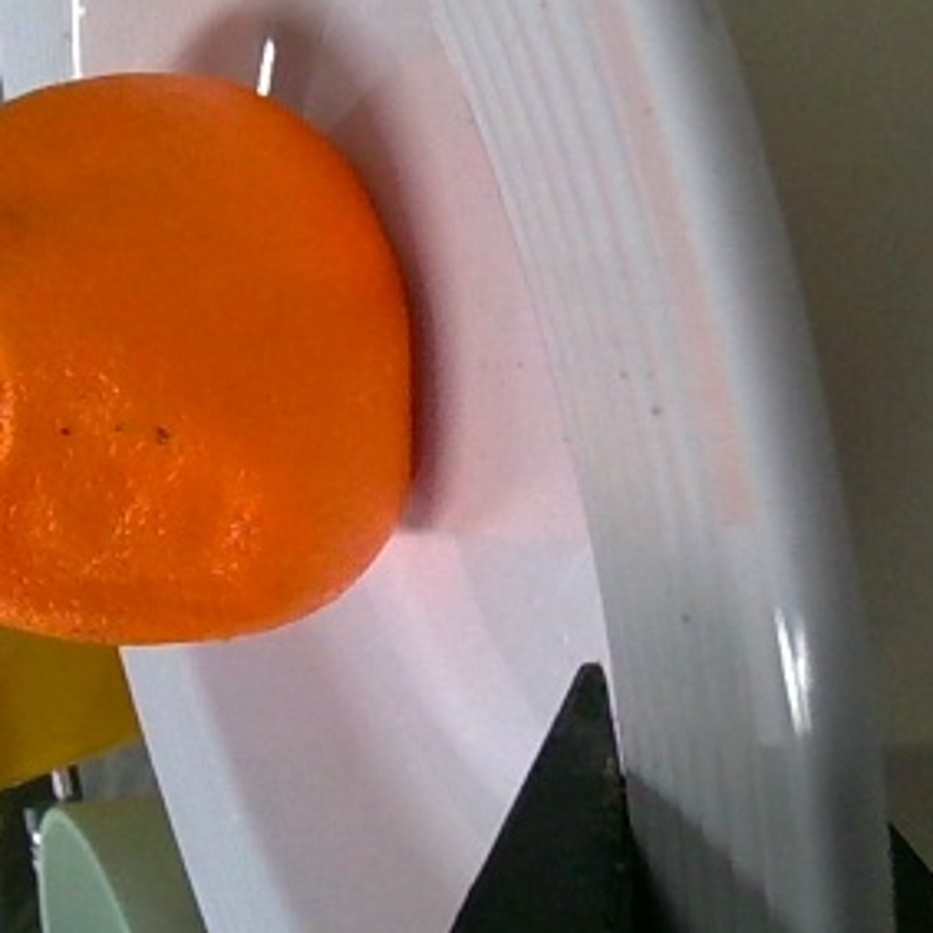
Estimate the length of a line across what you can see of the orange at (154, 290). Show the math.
Actual size ≈ 6.4 cm
Endpoints: (129, 77), (196, 640)
Size in the image = √((196 − 129)² + (640 − 77)²) = 567 px
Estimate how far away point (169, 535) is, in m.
0.139
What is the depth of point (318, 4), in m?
0.160
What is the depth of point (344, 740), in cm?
19.3
